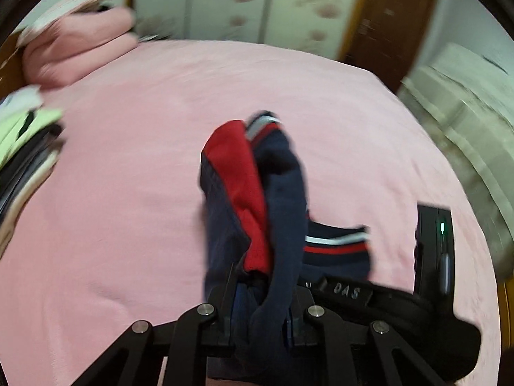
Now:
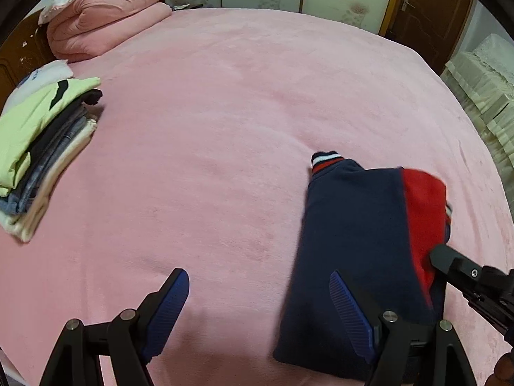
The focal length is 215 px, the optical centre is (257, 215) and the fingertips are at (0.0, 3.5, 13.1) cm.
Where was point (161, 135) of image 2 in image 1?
[111, 169]
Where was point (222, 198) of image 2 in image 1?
[160, 228]
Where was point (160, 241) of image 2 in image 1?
[107, 268]
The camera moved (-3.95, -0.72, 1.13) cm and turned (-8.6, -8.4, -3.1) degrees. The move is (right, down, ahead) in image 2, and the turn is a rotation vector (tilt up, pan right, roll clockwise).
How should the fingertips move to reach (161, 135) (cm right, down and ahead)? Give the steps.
Same point in image 1: (111, 169)
Lens distortion: too large to triangulate
Depth ≈ 27.5 cm
Right of the camera ≈ -14.0 cm
Down from the camera ≈ -11.7 cm
Offset = (right, down, depth) − fingertips = (-14.0, -11.7, 27.5) − (0.0, 3.5, 13.1) = (-14.0, -15.2, 14.4) cm
Between the fingers? no
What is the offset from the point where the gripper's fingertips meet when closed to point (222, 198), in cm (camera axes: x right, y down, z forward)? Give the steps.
Same point in image 1: (160, 228)
Lens distortion: too large to triangulate
Depth ≈ 23.3 cm
Right of the camera = (x − centre x) × depth ÷ focal length = (222 − 257) × 23.3 ÷ 215 = -3.8 cm
Down from the camera = (y − centre y) × depth ÷ focal length = (198 − 215) × 23.3 ÷ 215 = -1.8 cm
Offset = (right, down, depth) − fingertips = (-3.8, -1.8, 23.3) − (0.0, 3.5, 13.1) = (-3.8, -5.3, 10.2) cm
Between the fingers? no
